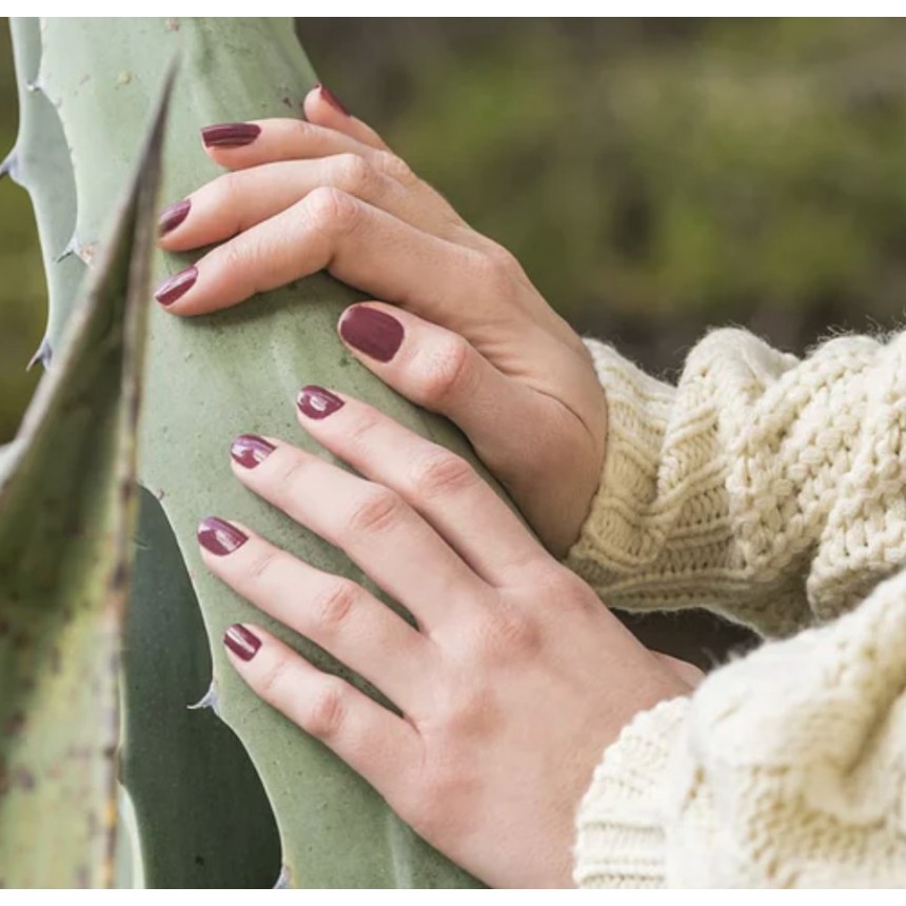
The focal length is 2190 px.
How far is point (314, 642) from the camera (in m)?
0.607
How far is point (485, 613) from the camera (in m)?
0.612
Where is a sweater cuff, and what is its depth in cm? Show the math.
Position in the image: (625, 472)
Edge pixels: (610, 586), (633, 365)
Size in pixels = sqrt((633 - 610)^2 + (586 - 365)^2) = 222 px
Physical size ≈ 7.2 cm
Distance from the camera = focal length * physical size / size in pixels = 2190 * 7.2 / 222 = 71.0 cm
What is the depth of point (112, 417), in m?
0.393
